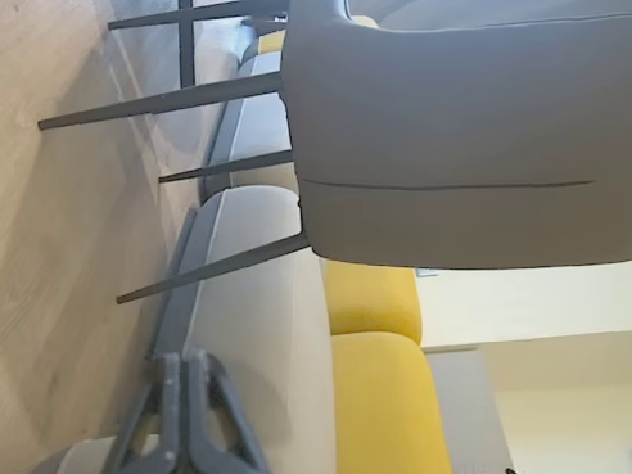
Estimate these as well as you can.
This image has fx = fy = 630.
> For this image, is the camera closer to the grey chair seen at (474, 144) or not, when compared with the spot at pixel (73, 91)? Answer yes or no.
yes
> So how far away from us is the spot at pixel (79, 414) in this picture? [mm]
Maybe 988 millimetres.
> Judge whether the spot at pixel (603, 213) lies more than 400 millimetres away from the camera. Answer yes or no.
yes
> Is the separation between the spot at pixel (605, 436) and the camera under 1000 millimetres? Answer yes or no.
no
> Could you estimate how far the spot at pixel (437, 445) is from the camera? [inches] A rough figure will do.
74 inches, roughly.
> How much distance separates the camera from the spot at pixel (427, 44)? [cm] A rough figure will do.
Around 97 centimetres.
